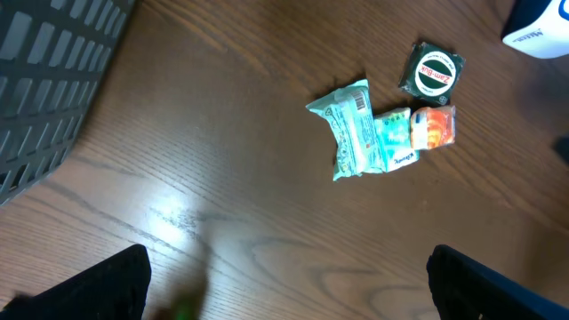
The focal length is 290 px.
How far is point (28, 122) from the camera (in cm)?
20.9
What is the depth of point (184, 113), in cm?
34.7
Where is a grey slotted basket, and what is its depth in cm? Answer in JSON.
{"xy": [60, 34], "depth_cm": 20.0}
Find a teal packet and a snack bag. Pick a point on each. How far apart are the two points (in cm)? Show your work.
Teal packet: pixel (342, 107), depth ≈ 34.5 cm
Snack bag: pixel (433, 133), depth ≈ 35.9 cm
Difference across the image ≈ 12.1 cm
Depth difference = 35.9 − 34.5 = 1.4 cm
Total distance = √(difference across the image² + depth difference²) = √(12.1² + 1.4²) = 12.2 cm
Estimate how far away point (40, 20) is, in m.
0.173
